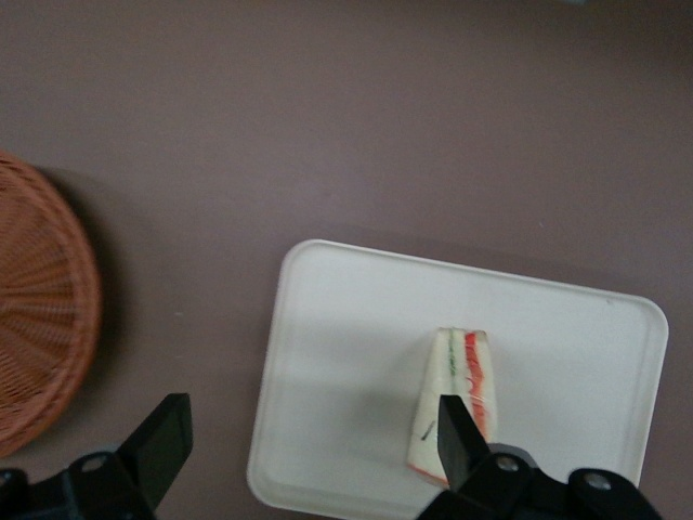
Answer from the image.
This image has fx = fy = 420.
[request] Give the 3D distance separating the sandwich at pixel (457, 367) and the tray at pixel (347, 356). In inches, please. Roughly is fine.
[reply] About 4in.
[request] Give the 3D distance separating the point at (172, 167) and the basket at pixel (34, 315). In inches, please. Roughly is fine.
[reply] About 8in.
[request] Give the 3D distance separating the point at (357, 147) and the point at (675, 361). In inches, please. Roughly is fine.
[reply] About 14in.
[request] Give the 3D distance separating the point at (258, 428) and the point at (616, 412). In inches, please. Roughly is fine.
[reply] About 14in.
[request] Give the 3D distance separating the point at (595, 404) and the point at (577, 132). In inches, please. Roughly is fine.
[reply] About 10in.
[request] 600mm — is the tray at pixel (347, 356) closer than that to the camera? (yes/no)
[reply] Yes.
